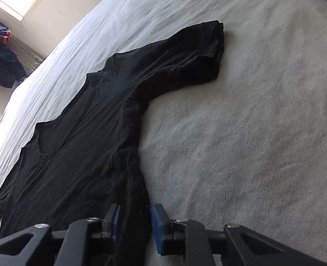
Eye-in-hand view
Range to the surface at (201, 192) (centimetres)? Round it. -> 15 centimetres.
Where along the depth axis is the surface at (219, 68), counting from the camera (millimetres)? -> 206 millimetres.
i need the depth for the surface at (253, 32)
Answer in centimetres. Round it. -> 20 centimetres.
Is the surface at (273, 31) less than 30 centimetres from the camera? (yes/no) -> Yes.
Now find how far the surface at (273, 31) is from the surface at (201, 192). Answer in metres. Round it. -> 0.16 metres.
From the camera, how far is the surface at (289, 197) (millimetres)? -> 109 millimetres.
